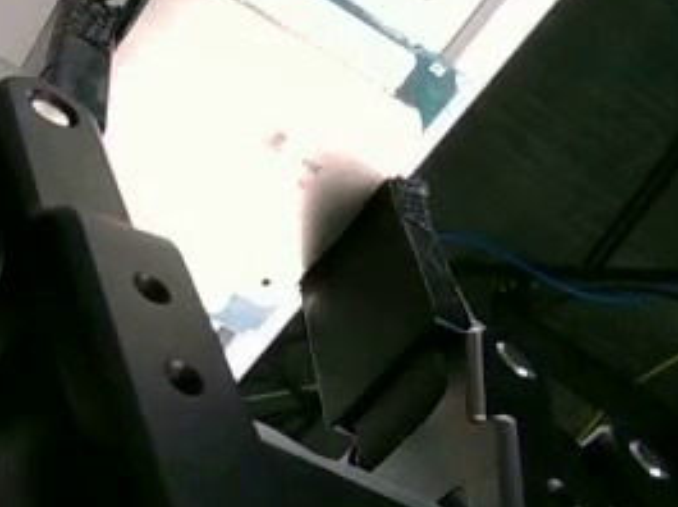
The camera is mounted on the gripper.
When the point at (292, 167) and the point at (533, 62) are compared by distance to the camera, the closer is the point at (292, 167).
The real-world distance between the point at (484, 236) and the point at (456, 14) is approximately 106.0cm.
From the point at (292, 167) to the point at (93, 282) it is 7.1cm.
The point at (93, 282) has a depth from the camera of 8.4cm.
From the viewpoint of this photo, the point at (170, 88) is 14.2cm away.
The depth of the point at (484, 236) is 140.9cm.
